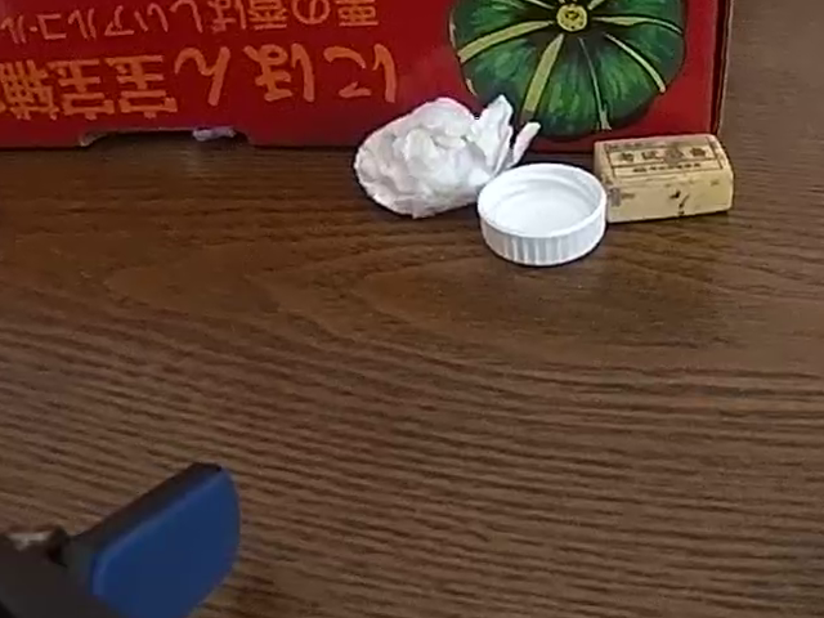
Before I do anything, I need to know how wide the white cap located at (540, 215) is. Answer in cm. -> 2.9
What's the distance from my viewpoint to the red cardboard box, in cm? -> 24.3
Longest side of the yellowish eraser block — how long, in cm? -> 3.2
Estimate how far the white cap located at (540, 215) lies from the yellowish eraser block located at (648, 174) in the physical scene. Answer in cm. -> 2.9
